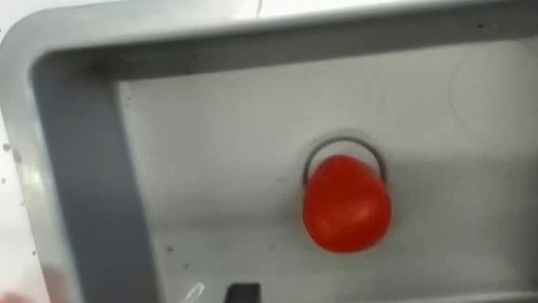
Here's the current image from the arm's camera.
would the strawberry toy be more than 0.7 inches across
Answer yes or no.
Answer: yes
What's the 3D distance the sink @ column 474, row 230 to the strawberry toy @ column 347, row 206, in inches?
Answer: About 3.1 inches apart.
